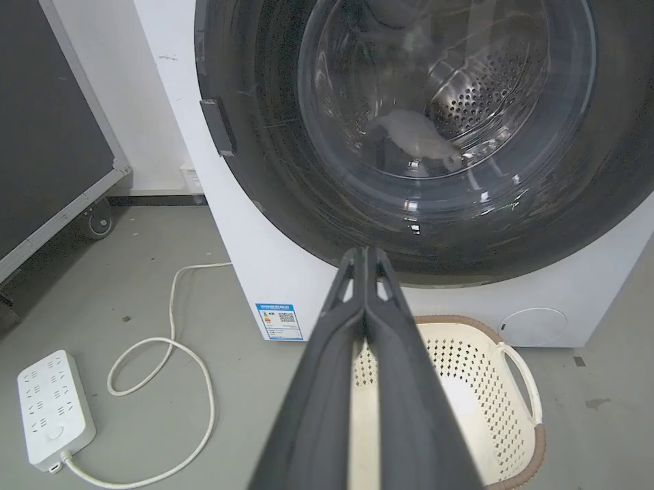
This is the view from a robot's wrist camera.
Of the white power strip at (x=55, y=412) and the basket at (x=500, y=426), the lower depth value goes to the basket.
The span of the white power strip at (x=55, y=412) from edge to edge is 115 millimeters.
